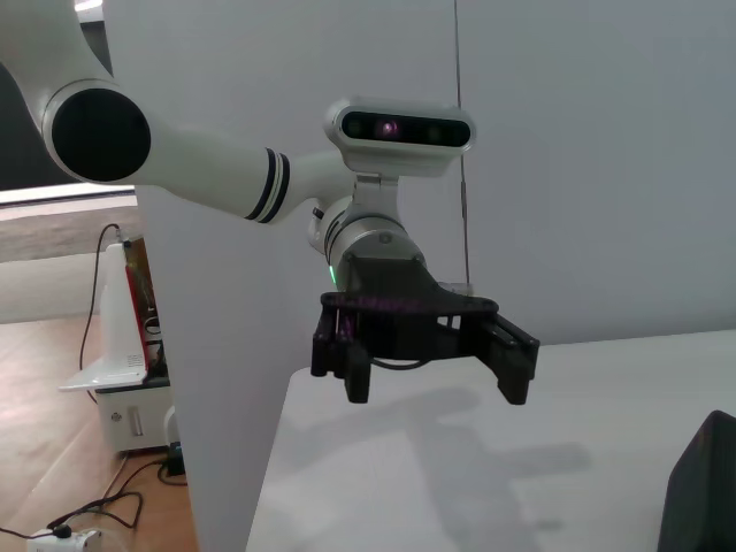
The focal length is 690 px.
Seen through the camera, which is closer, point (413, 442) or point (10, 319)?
point (413, 442)

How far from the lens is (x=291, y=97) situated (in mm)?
803

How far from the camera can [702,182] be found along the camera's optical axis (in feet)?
2.70

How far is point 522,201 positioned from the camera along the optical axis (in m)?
0.83

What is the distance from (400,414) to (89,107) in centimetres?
42.5

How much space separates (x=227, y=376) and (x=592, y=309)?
47.3 centimetres

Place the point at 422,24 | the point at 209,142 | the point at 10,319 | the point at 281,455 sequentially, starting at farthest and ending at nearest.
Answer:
1. the point at 10,319
2. the point at 422,24
3. the point at 281,455
4. the point at 209,142

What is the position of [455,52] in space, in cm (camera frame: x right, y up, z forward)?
(9.0, 25.4, 78.5)

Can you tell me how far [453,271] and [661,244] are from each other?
0.823ft

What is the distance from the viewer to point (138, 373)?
213.6 cm

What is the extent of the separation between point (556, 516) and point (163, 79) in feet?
2.02

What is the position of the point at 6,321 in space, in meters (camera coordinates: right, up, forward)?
(-1.874, -0.220, 3.570)

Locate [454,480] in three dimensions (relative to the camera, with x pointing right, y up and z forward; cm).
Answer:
(6.6, -16.9, 58.5)

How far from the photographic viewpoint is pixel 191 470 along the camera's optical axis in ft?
3.10

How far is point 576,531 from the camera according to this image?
0.51 meters

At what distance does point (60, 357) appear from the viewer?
10.223 ft

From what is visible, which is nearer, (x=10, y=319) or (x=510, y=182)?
(x=510, y=182)

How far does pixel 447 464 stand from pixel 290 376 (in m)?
0.34

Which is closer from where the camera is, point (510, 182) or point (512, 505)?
point (512, 505)

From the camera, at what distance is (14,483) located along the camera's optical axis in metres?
2.10

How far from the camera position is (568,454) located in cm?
61.5

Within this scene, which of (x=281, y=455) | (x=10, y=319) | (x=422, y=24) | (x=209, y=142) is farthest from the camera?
(x=10, y=319)

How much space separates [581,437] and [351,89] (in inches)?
17.74
